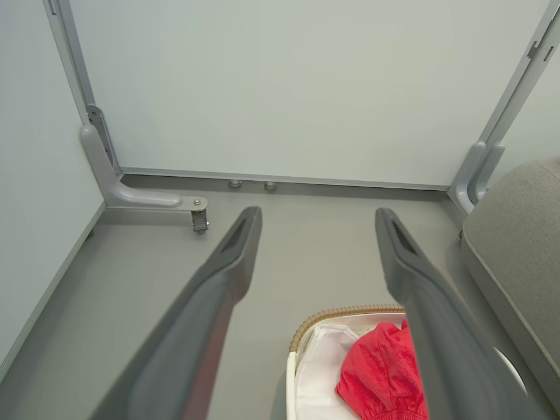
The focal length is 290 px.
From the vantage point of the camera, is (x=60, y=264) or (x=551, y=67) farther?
(x=551, y=67)

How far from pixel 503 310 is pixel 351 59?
0.65 metres

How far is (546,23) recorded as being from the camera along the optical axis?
590mm

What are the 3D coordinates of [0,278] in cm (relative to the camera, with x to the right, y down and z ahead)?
(-38.9, 9.5, 40.6)

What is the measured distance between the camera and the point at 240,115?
732 millimetres

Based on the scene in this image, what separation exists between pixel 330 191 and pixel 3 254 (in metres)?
0.80

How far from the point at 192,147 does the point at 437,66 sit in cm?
65.6

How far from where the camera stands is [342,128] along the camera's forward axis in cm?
75.4

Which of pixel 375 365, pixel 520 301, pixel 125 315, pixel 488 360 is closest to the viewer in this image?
pixel 488 360

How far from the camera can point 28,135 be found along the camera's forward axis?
18.02 inches

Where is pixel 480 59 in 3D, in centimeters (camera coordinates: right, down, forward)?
(49.3, -37.5, 64.3)

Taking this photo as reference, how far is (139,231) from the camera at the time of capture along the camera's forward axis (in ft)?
2.51

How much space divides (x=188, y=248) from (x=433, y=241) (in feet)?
2.26

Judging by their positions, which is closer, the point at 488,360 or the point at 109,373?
the point at 488,360

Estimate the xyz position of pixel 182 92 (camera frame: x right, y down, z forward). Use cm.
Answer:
(-22.6, -27.7, 69.5)

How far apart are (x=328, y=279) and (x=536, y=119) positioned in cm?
77.0

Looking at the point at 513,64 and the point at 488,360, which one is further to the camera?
the point at 513,64

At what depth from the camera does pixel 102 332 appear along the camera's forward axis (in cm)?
55.2

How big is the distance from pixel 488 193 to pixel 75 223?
0.89 meters

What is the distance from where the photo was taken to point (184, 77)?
0.67 metres

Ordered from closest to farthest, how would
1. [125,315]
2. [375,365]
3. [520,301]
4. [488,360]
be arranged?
[488,360], [375,365], [520,301], [125,315]

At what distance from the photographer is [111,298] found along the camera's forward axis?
1.999ft

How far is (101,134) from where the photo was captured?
74.6cm
